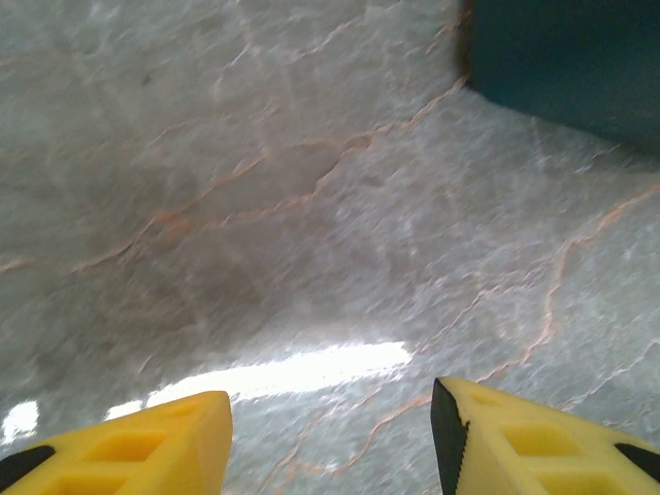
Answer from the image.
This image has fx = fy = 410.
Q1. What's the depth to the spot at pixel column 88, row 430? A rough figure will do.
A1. 3 in

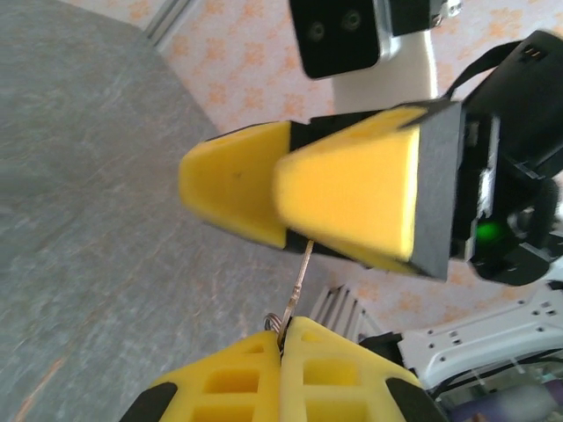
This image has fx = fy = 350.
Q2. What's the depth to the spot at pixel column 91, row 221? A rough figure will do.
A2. 15 in

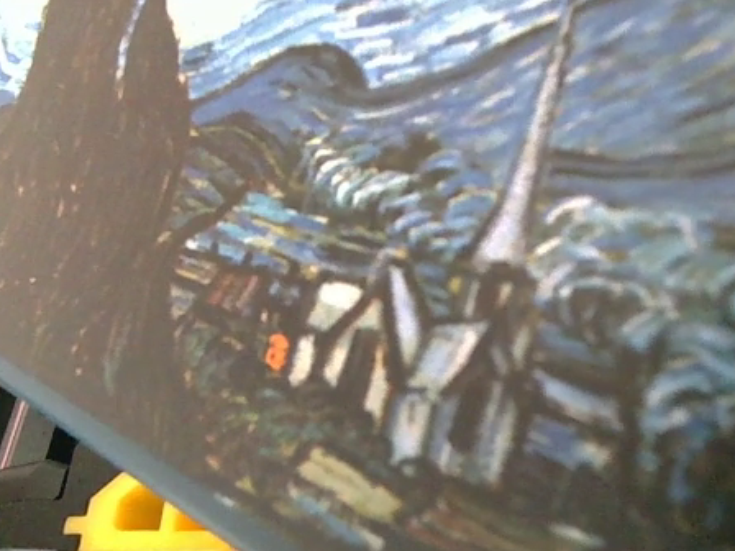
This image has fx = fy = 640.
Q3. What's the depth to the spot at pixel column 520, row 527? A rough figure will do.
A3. 2 in

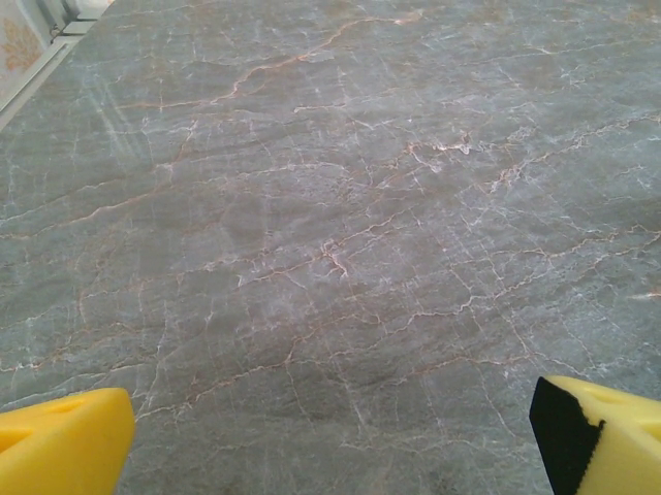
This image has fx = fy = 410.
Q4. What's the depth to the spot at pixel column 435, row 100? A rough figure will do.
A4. 11 in

